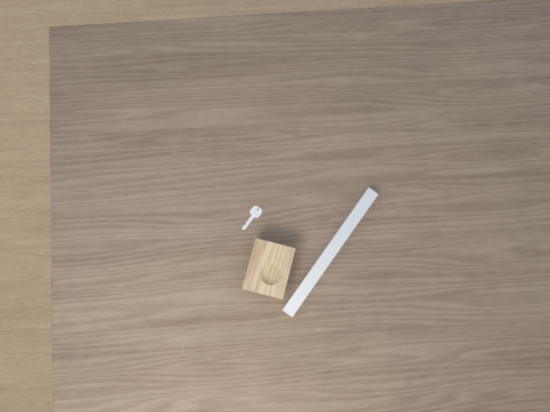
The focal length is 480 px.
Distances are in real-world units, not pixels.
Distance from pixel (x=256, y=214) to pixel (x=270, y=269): 0.108 metres
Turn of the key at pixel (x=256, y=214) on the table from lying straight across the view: 53°
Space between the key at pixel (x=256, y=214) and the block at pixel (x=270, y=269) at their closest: 0.027 metres
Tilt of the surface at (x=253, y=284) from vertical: 90°
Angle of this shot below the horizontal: 84°
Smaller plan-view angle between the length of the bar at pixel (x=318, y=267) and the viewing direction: 35°
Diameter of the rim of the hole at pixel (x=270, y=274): 0.035 metres
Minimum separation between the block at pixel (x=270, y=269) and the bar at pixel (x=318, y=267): 0.013 metres
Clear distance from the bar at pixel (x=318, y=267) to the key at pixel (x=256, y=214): 0.132 metres
